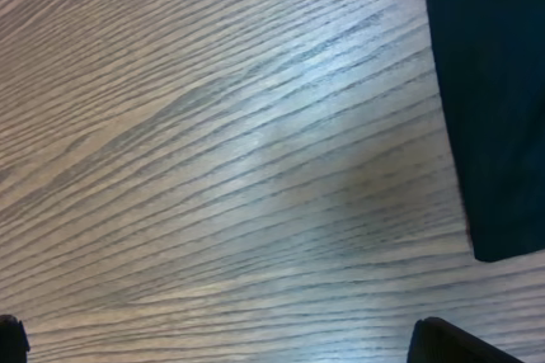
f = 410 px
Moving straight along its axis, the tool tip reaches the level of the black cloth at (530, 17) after 0.13 m.
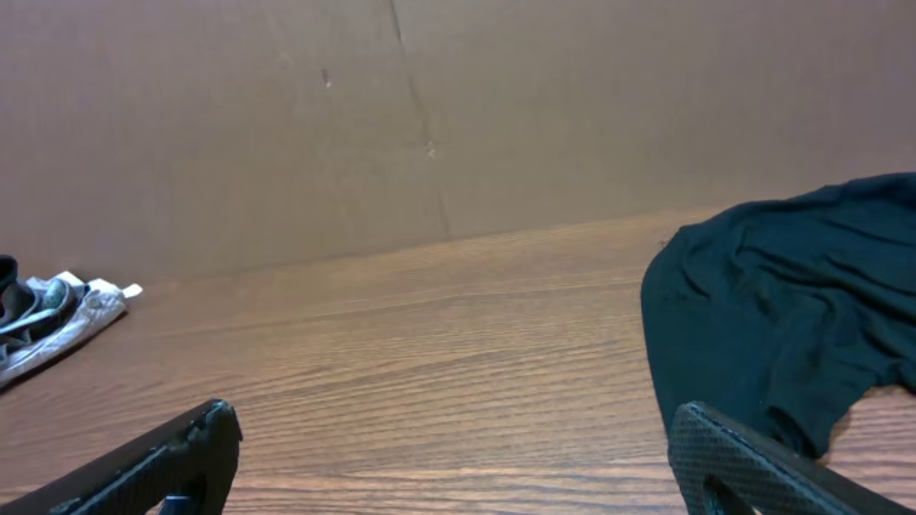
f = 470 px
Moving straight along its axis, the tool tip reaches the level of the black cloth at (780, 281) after 0.28 m.
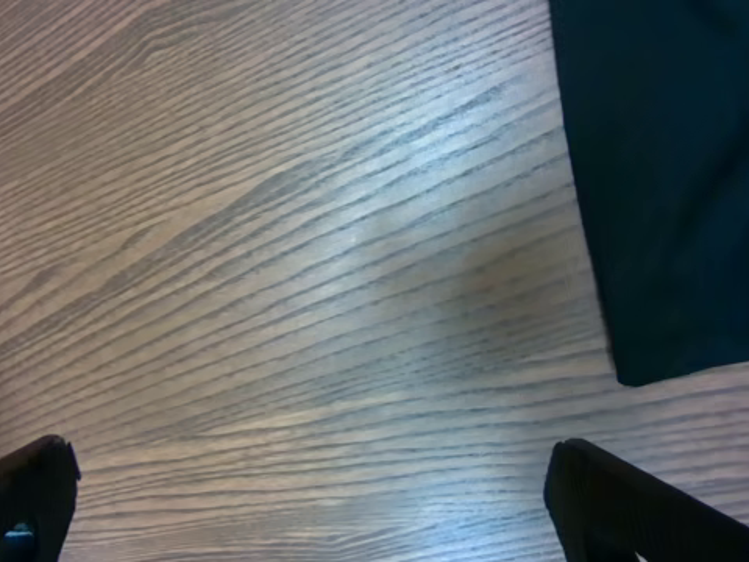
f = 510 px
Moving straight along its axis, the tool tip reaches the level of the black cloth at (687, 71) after 0.14 m.
